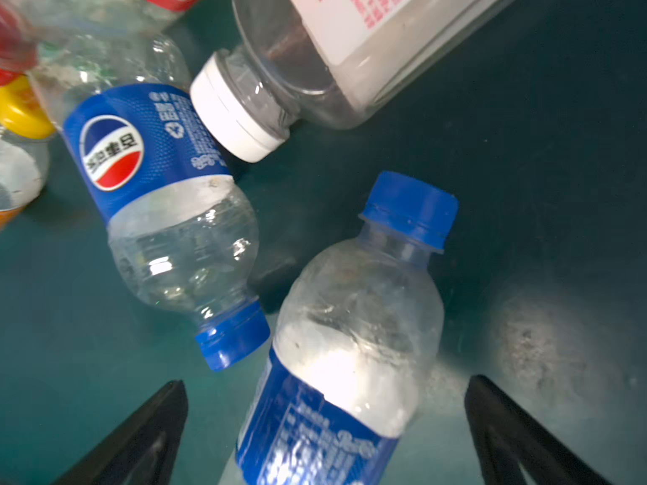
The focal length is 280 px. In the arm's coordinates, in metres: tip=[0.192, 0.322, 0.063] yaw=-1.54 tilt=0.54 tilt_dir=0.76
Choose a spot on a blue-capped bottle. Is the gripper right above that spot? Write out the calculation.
Blue-capped bottle: pixel (348, 350)
Where the gripper would land: (313, 392)
Offset right in the image ≈ 0.014 m
Offset up in the image ≈ 0.018 m
Image right, in the arm's axes = (cos(yaw), sin(yaw)) = (cos(-1.54), sin(-1.54)) = (0.031, -1.000)
Image up, in the arm's axes = (-sin(yaw), cos(yaw)) = (1.000, 0.031)
Move = offset right · image right + offset up · image up = 0.014 · (0.031, -1.000) + 0.018 · (1.000, 0.031) = (0.018, -0.013) m
New position = tip + move = (0.192, 0.322) + (0.018, -0.013) = (0.210, 0.309) m
Distance to move = √(0.018² + (-0.013)²) = 0.022 m
Lined up (within 0.02 m)? 0.022 ≥ 0.02, so no
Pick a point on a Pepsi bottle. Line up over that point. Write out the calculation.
Pepsi bottle: pixel (155, 184)
Where the gripper would land: (313, 392)
Offset right in the image ≈ -0.063 m
Offset up in the image ≈ 0.067 m
Image right, in the arm's axes = (cos(yaw), sin(yaw)) = (cos(-1.54), sin(-1.54)) = (0.031, -1.000)
Image up, in the arm's axes = (-sin(yaw), cos(yaw)) = (1.000, 0.031)
Move = offset right · image right + offset up · image up = -0.063 · (0.031, -1.000) + 0.067 · (1.000, 0.031) = (0.065, 0.065) m
New position = tip + move = (0.192, 0.322) + (0.065, 0.065) = (0.257, 0.387) m
Distance to move = √(0.065² + 0.065²) = 0.092 m
Lined up already (within 0.02 m)? 0.092 ≥ 0.02, so no
